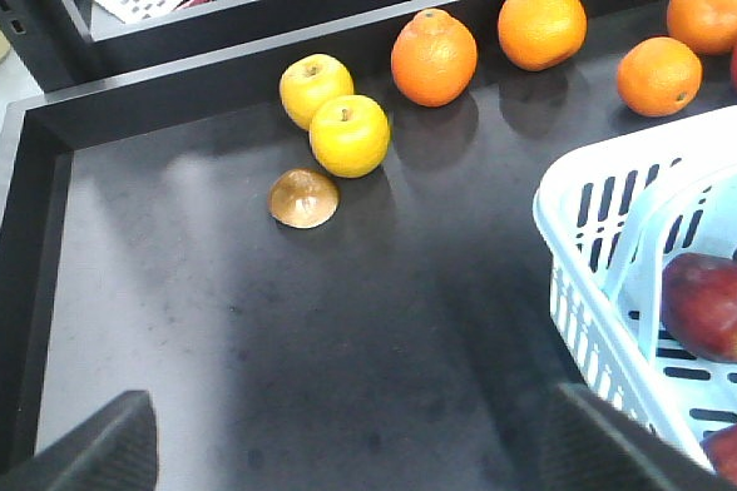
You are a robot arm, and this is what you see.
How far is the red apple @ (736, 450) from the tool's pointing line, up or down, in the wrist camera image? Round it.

Down by 17 centimetres.

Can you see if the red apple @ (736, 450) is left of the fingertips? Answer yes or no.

No.

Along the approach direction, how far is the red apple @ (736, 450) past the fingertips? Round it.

21 centimetres.

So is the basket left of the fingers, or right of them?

Right.

